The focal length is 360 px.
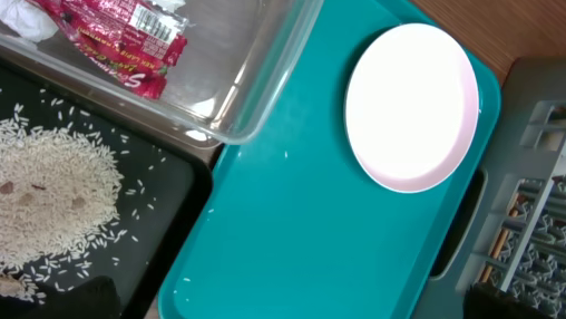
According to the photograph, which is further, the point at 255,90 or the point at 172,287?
the point at 172,287

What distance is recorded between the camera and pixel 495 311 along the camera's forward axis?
0.079 metres

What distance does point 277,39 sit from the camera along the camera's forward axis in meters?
0.341

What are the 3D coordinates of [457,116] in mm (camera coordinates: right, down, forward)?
(214, -53, 438)

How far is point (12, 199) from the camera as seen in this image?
0.295 metres

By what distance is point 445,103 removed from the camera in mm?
432

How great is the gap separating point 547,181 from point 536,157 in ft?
0.114

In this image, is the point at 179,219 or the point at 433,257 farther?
the point at 433,257

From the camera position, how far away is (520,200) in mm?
404

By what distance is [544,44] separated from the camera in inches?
19.56

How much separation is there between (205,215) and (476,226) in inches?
12.57

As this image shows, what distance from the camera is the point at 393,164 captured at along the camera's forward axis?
41.4 cm

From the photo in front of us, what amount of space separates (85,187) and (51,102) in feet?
0.245

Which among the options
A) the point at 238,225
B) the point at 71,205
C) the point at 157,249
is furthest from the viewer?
the point at 238,225

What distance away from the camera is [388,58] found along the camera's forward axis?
15.42 inches

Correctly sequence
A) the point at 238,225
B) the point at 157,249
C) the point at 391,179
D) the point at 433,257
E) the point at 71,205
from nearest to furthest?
the point at 71,205, the point at 157,249, the point at 238,225, the point at 391,179, the point at 433,257

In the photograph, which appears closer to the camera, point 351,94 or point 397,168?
point 351,94

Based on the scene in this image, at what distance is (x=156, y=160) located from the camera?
0.332m

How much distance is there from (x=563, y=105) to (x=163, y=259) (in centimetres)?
46.4

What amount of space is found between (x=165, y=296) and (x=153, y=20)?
0.242 metres

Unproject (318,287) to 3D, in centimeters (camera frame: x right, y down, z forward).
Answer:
(4.0, 14.5, 40.7)

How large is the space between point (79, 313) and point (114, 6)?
254 mm

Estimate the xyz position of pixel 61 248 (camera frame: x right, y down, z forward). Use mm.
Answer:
(-190, 76, 312)
